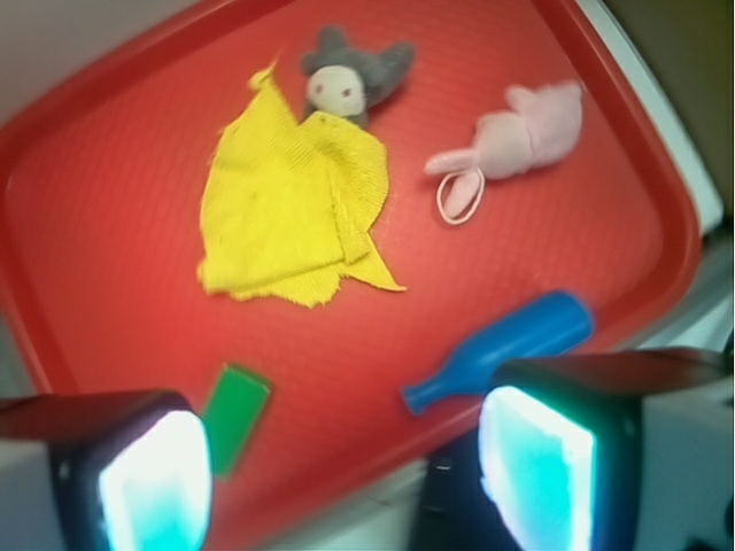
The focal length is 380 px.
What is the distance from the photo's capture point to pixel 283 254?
0.744ft

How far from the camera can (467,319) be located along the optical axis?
0.767 feet

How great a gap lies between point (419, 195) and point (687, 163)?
7.78 inches

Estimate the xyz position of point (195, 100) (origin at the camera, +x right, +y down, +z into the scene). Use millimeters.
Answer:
(-100, -118, 240)

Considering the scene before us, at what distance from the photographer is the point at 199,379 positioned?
235 millimetres

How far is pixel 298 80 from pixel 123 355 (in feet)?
0.682

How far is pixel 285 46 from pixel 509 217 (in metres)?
0.181

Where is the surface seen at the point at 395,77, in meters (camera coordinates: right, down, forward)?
(0.026, -0.116, 0.212)

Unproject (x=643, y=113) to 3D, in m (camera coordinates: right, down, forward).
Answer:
(0.189, -0.108, 0.225)

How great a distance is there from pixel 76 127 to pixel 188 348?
168mm

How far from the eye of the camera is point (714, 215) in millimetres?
243

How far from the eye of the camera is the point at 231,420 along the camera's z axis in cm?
22.1

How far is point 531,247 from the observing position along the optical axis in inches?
9.25

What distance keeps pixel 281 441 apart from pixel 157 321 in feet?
0.355

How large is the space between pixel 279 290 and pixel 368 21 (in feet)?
0.606

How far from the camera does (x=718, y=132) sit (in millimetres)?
229

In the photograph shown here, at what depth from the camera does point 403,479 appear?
0.725ft

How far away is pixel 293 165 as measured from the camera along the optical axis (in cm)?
22.6
